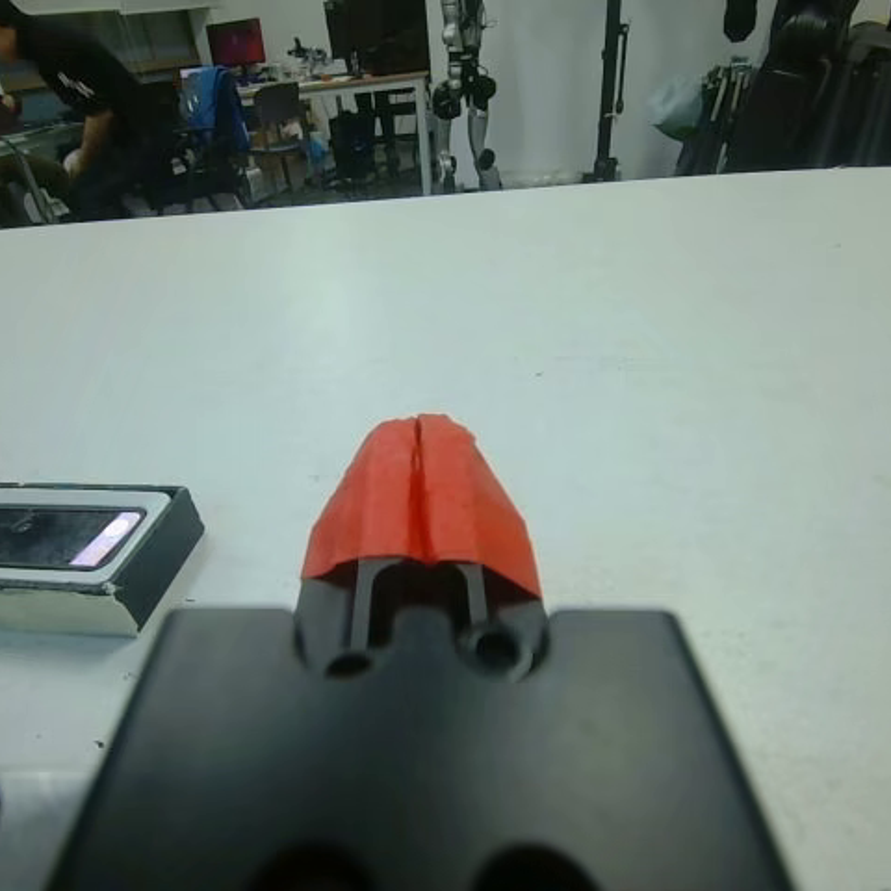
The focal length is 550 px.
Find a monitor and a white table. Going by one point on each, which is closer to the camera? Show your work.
Monitor: at (240, 41), depth ≈ 323.7 cm
White table: at (769, 314), depth ≈ 32.5 cm
Compare the depths: 32.5 < 323.7
Answer: white table
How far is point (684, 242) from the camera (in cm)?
45.5
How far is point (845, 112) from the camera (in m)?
1.529
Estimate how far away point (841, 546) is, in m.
0.172
